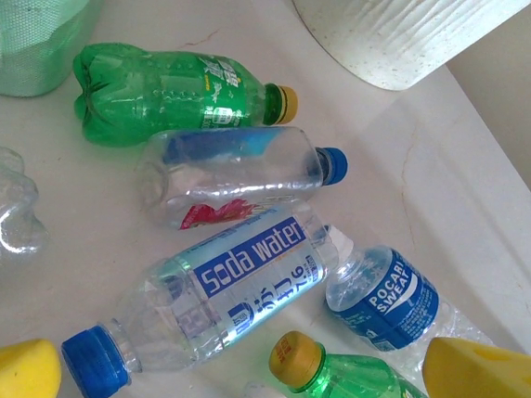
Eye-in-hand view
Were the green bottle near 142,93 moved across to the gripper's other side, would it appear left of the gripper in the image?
no
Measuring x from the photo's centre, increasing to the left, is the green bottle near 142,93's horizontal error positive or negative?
positive
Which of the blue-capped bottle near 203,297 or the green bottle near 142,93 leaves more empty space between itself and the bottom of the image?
the green bottle
